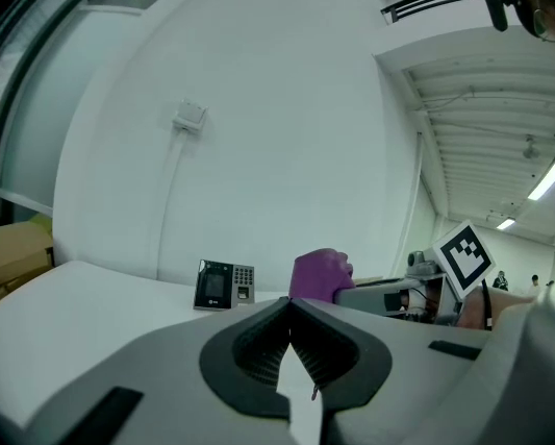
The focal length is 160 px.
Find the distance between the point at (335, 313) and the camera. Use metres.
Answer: From the lens, the point at (335, 313) is about 0.078 m away.
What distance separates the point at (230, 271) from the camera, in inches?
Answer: In this image, the depth of the point at (230, 271) is roughly 16.6 in.
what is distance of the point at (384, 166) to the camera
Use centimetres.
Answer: The distance between the lens and the point at (384, 166) is 99.5 cm.
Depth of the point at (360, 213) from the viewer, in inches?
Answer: The point at (360, 213) sits 36.1 in from the camera.
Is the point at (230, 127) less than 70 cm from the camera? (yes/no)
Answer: Yes.
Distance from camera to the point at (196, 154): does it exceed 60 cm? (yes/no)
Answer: No.
